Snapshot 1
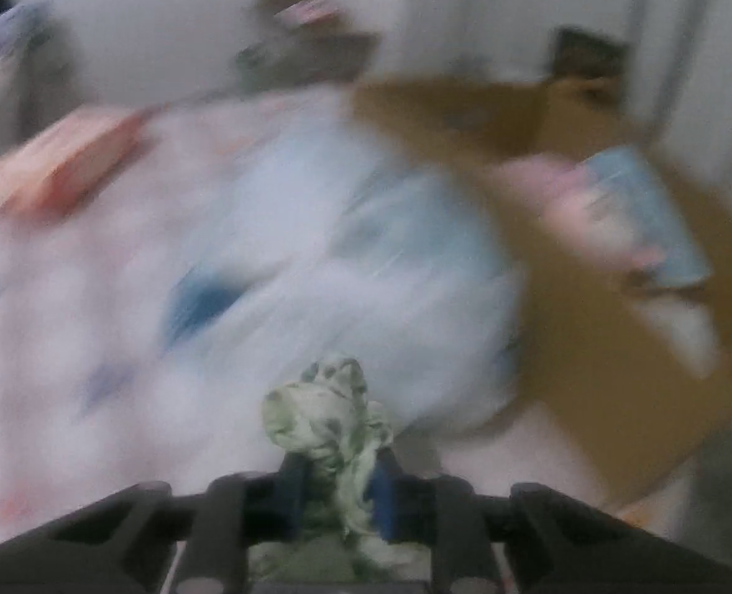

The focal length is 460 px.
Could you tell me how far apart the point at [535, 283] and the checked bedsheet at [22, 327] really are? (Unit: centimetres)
36.4 cm
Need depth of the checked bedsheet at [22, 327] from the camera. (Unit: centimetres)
28.5 cm
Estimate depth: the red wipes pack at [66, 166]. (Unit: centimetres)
38.1 cm
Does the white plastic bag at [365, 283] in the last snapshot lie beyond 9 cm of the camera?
yes
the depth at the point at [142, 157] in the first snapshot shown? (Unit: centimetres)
48.8 cm
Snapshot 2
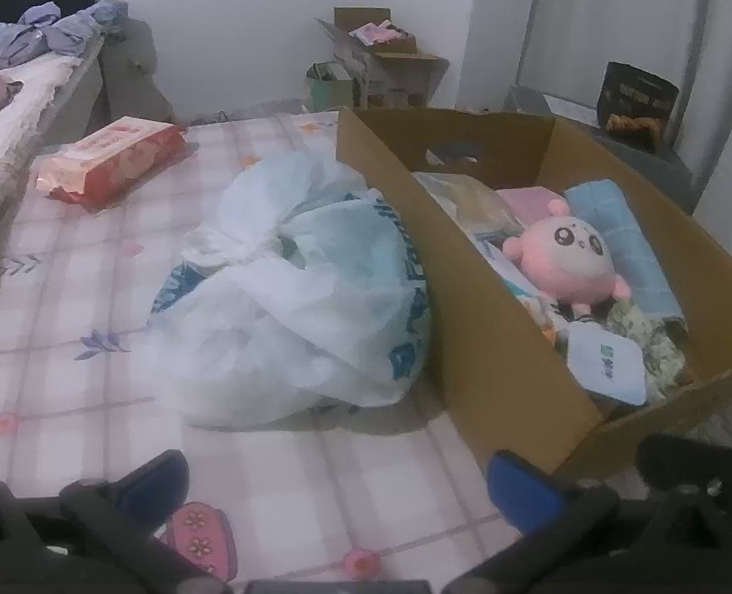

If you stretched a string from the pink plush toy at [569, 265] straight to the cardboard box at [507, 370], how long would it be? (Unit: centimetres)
17.6 cm
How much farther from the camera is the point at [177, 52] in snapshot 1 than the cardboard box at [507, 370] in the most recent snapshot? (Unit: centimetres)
141.6 cm
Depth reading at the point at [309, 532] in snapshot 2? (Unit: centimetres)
24.9 cm
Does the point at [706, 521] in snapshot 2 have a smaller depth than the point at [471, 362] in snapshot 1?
yes
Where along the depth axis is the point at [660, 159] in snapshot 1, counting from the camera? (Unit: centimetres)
40.9 cm
